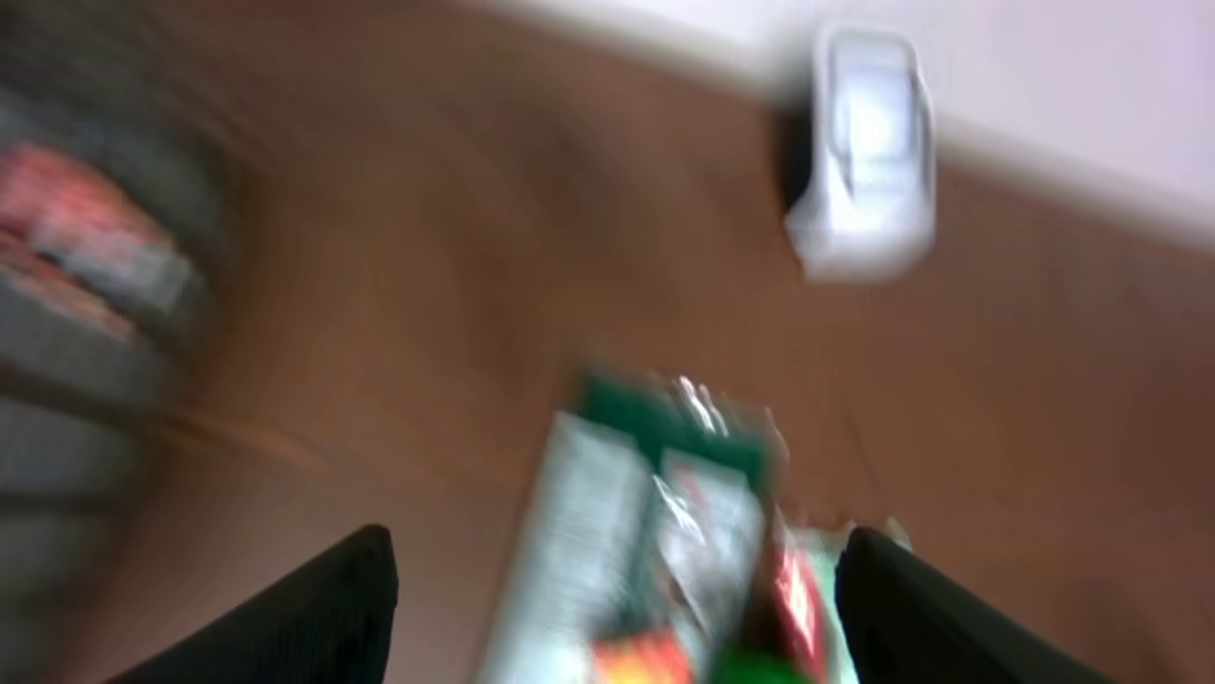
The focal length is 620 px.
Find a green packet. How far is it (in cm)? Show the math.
Pixel: (652, 500)
Edges: (528, 514), (750, 579)
Size in pixels = √((750 - 528)² + (579 - 514)²) = 231 px
Actual size ≈ 14.6 cm
Distance from the camera = focal length · actual size / size in pixels = 620 · 14.6 / 231 = 39.2 cm
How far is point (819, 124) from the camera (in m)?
0.407
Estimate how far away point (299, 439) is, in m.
0.339
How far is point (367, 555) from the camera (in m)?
0.086
